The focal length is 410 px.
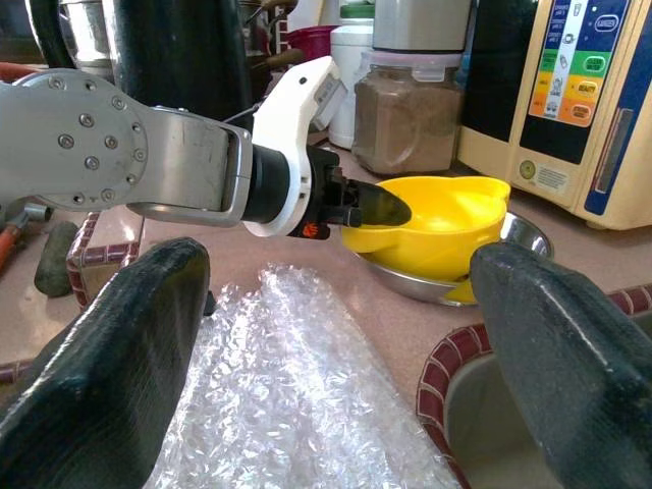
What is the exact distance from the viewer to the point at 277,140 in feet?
0.816

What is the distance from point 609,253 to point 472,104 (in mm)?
224

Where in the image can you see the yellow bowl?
[438, 224]

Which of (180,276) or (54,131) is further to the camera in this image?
(54,131)

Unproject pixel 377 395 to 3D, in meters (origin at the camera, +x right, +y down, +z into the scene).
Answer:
(0.022, 0.067, 0.174)

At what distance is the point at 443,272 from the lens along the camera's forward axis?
27.4 cm

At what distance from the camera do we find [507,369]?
0.273 feet

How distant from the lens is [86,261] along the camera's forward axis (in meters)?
0.346

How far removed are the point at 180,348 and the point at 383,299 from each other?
224 millimetres

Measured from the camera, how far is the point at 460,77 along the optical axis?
47.4cm

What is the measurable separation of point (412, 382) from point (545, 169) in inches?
10.69

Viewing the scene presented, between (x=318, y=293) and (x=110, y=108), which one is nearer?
(x=110, y=108)

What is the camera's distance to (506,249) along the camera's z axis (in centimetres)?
8.9

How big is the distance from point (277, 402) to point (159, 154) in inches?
4.87

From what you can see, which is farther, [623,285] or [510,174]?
[510,174]

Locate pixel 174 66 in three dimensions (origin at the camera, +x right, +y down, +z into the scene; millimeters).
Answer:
(-158, -183, 426)

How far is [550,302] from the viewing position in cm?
6.8

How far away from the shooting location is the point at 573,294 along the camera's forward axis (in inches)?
2.61
